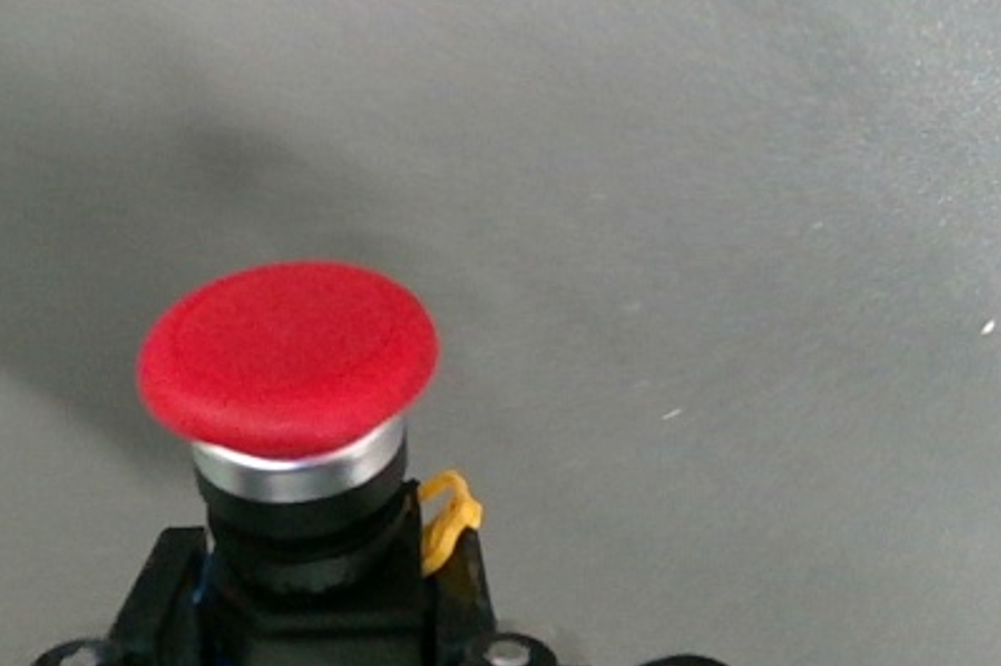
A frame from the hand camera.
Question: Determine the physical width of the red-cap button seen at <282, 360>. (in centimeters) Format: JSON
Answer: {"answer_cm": 3.8}

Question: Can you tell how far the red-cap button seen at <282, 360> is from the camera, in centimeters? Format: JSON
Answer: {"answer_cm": 12.1}

